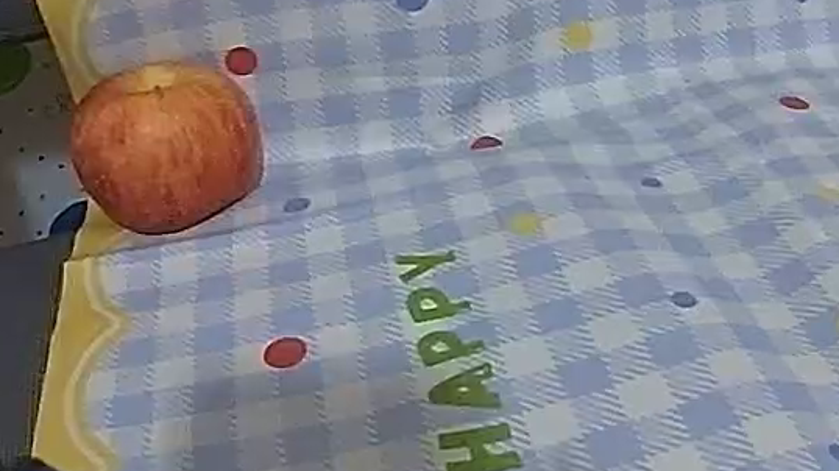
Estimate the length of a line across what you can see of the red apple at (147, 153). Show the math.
Real size ≈ 8.0 cm
Opposite edges: (79, 176), (256, 117)
Size in the image = √((256 − 79)² + (176 − 117)²) = 187 px
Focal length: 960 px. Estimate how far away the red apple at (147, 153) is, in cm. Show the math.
Distance from the camera = focal length × real size / size in the image = 960 × 8.0 / 187 = 41.1 cm
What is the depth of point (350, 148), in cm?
45.9
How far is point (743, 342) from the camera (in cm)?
30.8
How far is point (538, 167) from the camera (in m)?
0.412
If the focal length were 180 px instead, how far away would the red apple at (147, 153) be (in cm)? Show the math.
Distance from the camera = focal length × real size / size in the image = 180 × 8.0 / 187 = 7.7 cm
